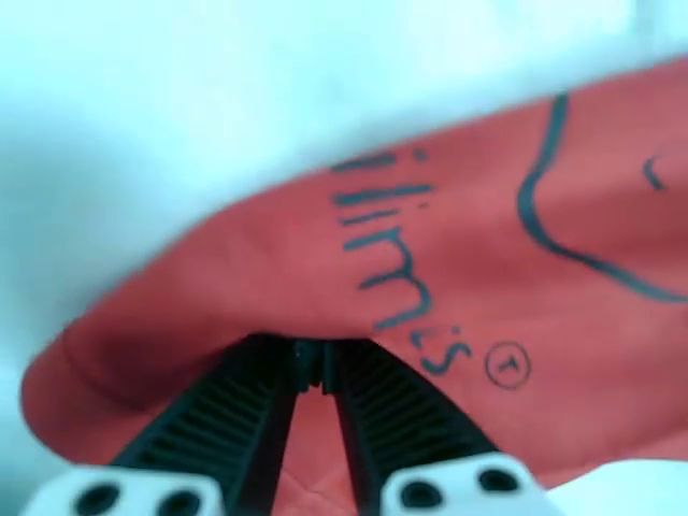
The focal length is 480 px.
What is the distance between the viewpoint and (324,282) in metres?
0.13

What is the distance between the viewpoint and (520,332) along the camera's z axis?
145 millimetres

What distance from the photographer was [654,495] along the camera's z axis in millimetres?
210

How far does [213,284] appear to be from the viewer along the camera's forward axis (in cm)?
12.4

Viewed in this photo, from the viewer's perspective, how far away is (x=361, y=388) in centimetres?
10.3

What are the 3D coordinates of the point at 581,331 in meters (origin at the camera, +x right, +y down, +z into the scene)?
(0.071, 0.022, 0.146)

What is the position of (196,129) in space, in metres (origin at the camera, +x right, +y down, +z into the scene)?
(-0.036, -0.032, 0.120)

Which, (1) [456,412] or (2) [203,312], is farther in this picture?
(2) [203,312]

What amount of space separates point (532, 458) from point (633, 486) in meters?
0.07

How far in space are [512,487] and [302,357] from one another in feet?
0.19

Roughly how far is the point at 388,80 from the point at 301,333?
0.07 m

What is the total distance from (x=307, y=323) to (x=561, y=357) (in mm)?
81

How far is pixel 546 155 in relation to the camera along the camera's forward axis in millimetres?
119

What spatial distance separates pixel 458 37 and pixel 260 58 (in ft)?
0.15

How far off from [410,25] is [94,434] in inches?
5.47

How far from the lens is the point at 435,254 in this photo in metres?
0.13

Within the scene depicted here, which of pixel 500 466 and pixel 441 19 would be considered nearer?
pixel 500 466

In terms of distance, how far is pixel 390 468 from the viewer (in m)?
0.08

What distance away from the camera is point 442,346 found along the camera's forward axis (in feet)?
0.47

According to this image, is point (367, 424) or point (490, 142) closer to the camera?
point (367, 424)

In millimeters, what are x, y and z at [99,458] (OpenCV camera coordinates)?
(-72, 59, 144)
